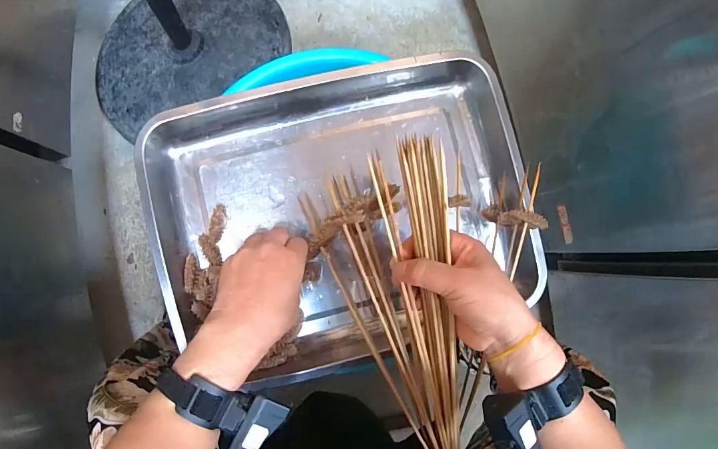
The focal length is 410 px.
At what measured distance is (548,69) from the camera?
550 millimetres

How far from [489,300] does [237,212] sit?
0.270 metres

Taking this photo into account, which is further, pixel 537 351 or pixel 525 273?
pixel 525 273

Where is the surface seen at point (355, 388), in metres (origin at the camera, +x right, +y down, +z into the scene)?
(-0.007, 0.300, 0.705)

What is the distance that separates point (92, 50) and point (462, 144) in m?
0.792

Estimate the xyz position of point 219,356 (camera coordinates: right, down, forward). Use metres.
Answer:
(-0.104, 0.100, 0.284)

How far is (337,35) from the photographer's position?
31.16 inches

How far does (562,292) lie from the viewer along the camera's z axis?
2.246 ft

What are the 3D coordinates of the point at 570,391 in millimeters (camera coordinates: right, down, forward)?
(162, 134, 270)

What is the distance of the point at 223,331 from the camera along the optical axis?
11.56 inches

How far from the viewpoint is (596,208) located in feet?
1.704

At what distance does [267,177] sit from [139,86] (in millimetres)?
474

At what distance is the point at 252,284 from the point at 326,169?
0.157m

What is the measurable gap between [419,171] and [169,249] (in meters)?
0.257

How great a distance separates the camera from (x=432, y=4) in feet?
2.758

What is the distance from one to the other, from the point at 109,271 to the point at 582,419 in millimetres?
788

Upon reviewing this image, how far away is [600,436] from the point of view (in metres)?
0.257

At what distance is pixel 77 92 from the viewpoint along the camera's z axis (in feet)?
2.254

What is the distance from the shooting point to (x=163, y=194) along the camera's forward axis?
0.387 meters
